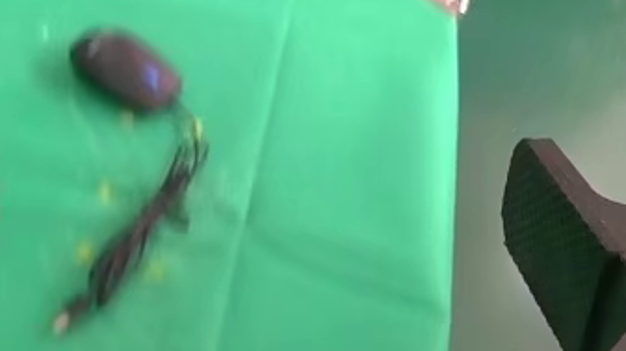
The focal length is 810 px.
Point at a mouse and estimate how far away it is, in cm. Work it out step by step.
Pixel: (119, 65)
Edge pixels: (109, 97), (144, 42)
Apparent size = sqrt((144 - 109)**2 + (97 - 42)**2) = 65 px
Actual size ~ 5.1 cm
Distance = focal length * actual size / apparent size = 810 * 5.1 / 65 = 63.6 cm
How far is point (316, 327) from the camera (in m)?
0.545
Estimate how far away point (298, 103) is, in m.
0.678
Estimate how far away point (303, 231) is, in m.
0.594
